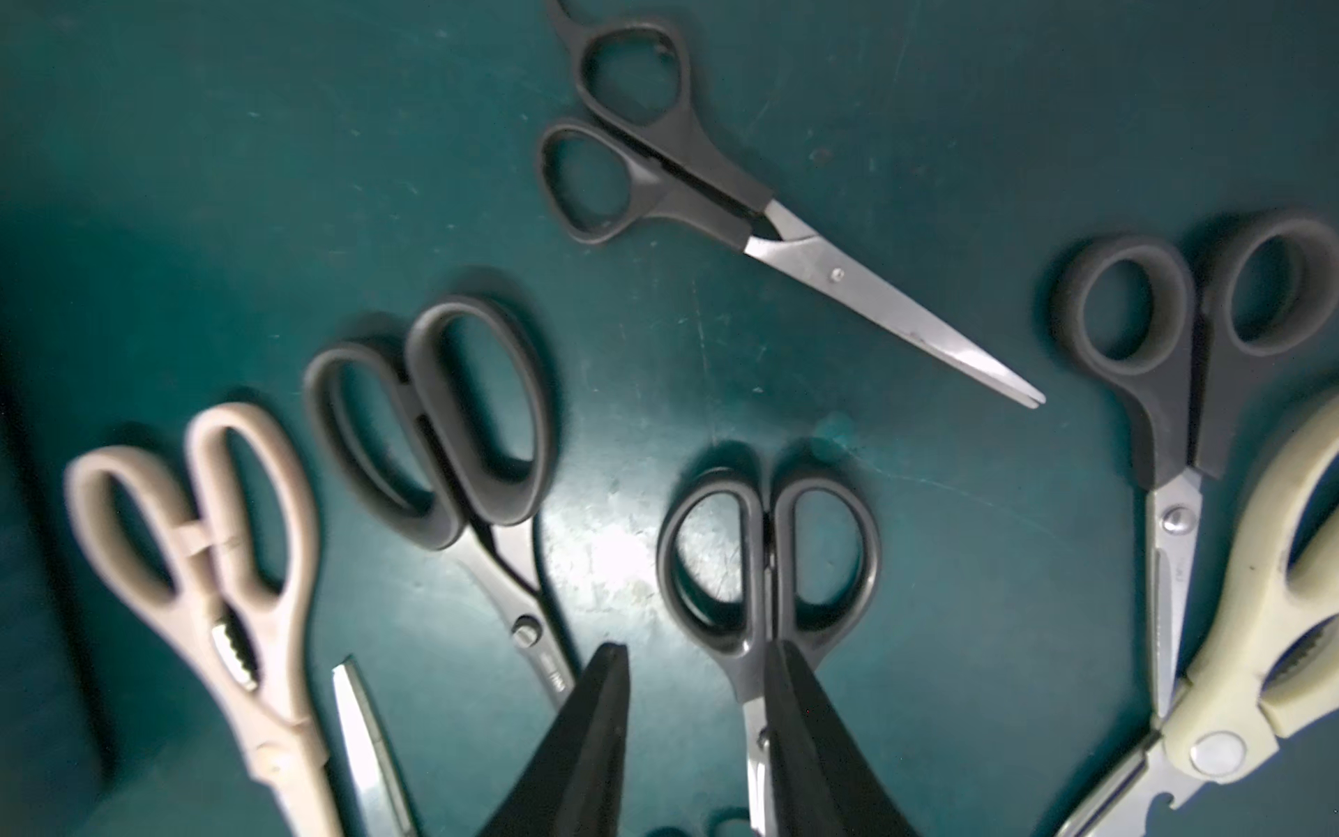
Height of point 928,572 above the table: 0.0 centimeters.
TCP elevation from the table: 5.7 centimeters.
